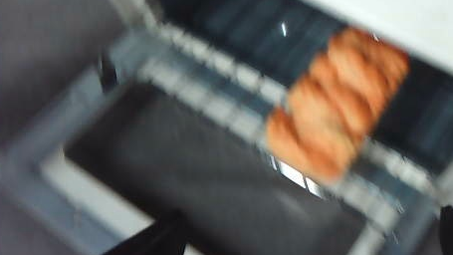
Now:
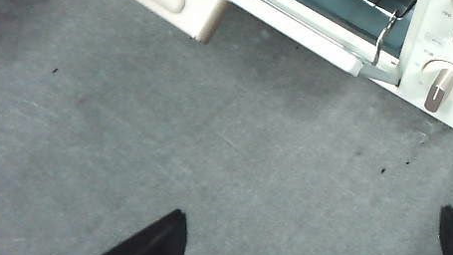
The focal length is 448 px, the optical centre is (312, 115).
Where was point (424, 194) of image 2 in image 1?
out of view
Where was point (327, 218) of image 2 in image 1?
out of view
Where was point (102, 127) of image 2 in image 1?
out of view
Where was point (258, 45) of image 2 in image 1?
hidden
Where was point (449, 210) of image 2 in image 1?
on the gripper
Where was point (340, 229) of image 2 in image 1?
out of view
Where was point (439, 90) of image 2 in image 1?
out of view
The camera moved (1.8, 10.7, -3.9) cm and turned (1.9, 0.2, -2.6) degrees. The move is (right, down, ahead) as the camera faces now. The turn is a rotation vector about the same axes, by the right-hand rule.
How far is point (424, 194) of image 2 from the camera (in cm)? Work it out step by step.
Match in image 1: out of view, so can't triangulate
Depth ≈ 35.3 cm
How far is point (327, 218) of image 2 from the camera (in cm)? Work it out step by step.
Match in image 1: out of view, so can't triangulate
Depth ≈ 34.2 cm
